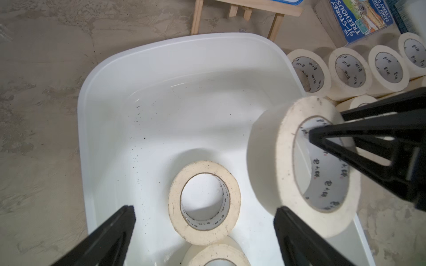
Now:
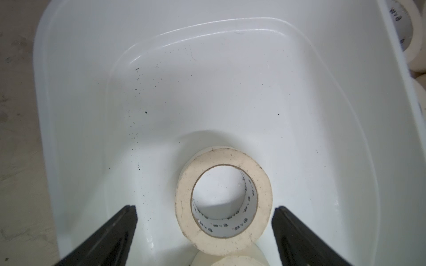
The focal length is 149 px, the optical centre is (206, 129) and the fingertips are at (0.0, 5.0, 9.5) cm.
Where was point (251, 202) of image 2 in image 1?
[226, 202]
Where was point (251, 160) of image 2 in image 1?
[223, 168]
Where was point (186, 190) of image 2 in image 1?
[176, 194]
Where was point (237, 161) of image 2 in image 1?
[213, 169]
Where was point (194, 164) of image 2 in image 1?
[181, 173]
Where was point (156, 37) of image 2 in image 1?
[153, 85]
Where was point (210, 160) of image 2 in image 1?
[193, 170]
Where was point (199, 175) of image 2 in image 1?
[185, 181]
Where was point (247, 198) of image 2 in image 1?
[224, 200]
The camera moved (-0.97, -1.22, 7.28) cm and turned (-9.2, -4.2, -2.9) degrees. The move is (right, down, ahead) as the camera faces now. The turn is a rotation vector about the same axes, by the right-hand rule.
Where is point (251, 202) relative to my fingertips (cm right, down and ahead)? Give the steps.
Match in image 1: (226, 202)
Lens distortion: small
Corrected for the turn = (226, 202) rotated by (9.2, 4.2, 2.9) degrees = (233, 176)
Shift in y = 176 − 202 = -26 px
Pixels from centre = 176 − 129 = 47 px
Depth = (focal length × move down − pixels from centre × move ahead) ÷ shift = (149 × (-1.22) − 47 × 7.28) ÷ (-26) = (-181.78 − 342.16) ÷ (-26) = -523.94 ÷ (-26) = 20.2 cm
Right of the camera ≈ 6.0 cm
Down from the camera ≈ 9.3 cm
From the fingertips = (right, down, depth) − fingertips = (6.0, 9.3, 20.2) − (0.0, 5.0, 9.5) = (6.0, 4.3, 10.7) cm
Between the fingers? no
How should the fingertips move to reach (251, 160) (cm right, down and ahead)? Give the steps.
Match in image 1: (223, 168)
Lens distortion: small
Corrected for the turn = (223, 168) rotated by (9.2, 4.2, 2.9) degrees = (232, 145)
Shift in x = 232 − 251 = -19 px
Pixels from centre = 232 − 206 = 26 px
Depth = (focal length × move right − pixels from centre × move ahead) ÷ shift = (149 × (-0.97) − 26 × 7.28) ÷ (-19) = (-144.53 − 189.28) ÷ (-19) = -333.81 ÷ (-19) = 17.6 cm
Right of the camera ≈ 5.2 cm
Down from the camera ≈ 3.4 cm
From the fingertips = (right, down, depth) − fingertips = (5.2, 3.4, 17.6) − (0.0, 5.0, 9.5) = (5.2, -1.6, 8.1) cm
Between the fingers? no
